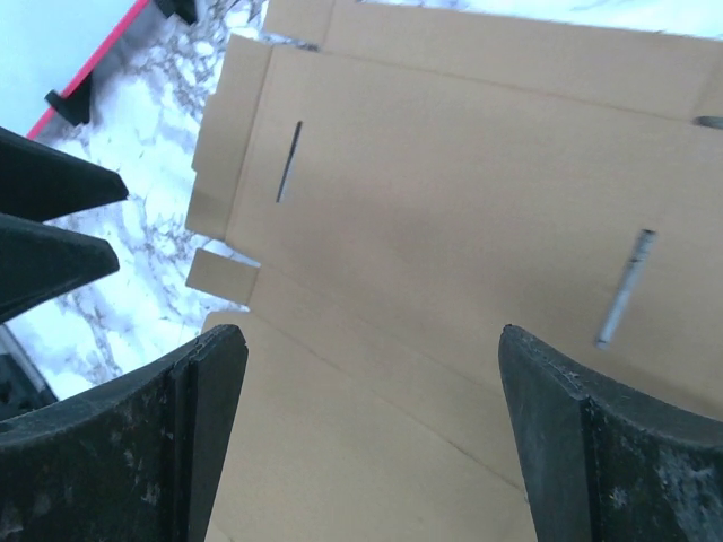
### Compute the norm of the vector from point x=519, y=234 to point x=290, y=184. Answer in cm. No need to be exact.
15 centimeters

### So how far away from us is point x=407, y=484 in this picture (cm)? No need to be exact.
24 centimeters

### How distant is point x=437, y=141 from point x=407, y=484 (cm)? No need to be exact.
17 centimeters

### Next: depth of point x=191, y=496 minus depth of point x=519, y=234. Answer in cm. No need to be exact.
-10 centimeters

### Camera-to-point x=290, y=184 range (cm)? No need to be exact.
30 centimeters

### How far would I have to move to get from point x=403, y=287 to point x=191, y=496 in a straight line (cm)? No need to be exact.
15 centimeters

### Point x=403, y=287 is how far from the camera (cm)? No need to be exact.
25 centimeters

